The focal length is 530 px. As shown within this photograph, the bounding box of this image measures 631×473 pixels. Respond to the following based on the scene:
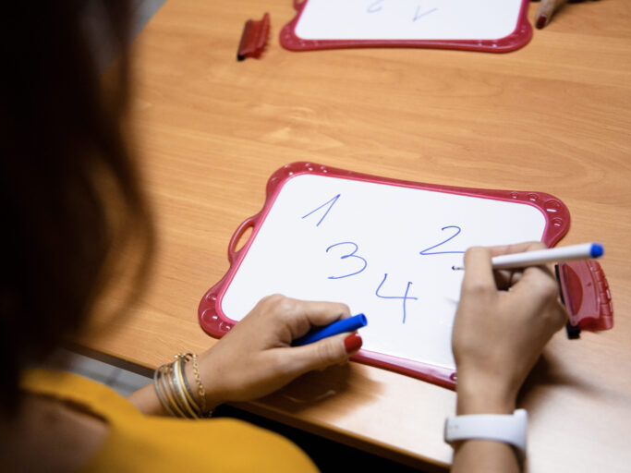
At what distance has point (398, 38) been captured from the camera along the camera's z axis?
0.80m

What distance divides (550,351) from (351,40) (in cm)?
55

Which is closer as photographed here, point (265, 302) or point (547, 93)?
point (265, 302)

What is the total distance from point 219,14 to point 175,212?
446 millimetres

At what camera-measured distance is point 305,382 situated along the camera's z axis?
513mm

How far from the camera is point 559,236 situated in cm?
56

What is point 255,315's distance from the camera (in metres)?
0.53

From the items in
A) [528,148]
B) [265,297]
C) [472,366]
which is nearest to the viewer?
[472,366]

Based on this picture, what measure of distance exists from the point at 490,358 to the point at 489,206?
0.66 feet

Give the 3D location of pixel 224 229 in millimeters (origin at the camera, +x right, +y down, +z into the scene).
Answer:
(-111, -8, 647)

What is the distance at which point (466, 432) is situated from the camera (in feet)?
1.42

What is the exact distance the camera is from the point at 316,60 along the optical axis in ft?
2.69

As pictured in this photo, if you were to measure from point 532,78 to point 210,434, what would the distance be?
0.60 m

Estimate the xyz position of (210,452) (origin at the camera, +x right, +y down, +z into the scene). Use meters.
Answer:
(-0.08, 0.16, 0.40)

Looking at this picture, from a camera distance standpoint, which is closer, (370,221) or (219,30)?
(370,221)

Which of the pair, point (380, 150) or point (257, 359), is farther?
point (380, 150)

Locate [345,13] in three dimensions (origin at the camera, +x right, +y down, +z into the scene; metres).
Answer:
(0.05, -0.36, 0.87)

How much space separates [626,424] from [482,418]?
12 cm

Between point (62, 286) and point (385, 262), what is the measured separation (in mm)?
351

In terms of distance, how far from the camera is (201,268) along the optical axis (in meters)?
0.62

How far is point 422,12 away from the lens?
83 cm

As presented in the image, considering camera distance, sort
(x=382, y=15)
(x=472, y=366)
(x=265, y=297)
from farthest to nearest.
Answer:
1. (x=382, y=15)
2. (x=265, y=297)
3. (x=472, y=366)

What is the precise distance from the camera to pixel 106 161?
291 mm
